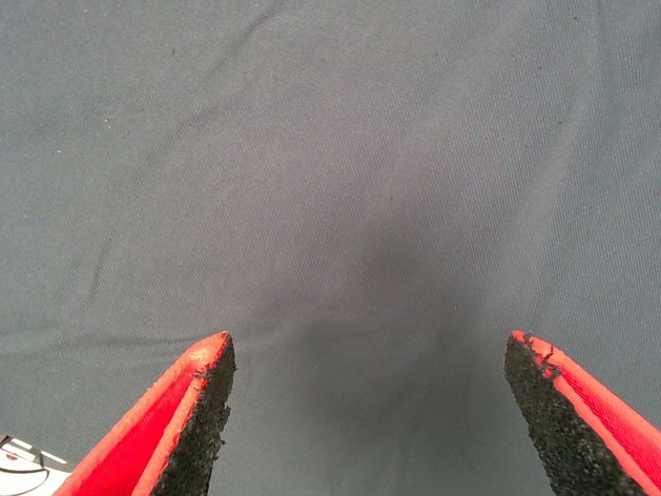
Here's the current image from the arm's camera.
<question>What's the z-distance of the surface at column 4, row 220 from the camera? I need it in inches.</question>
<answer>about 6.7 in</answer>
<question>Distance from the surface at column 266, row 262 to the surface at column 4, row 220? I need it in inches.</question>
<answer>about 4.3 in</answer>
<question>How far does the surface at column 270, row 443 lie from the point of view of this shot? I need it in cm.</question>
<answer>about 19.9 cm</answer>
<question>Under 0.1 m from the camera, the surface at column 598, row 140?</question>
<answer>nope</answer>
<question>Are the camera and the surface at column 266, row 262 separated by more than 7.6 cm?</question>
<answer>yep</answer>
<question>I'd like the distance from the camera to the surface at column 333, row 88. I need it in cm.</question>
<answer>about 16.2 cm</answer>
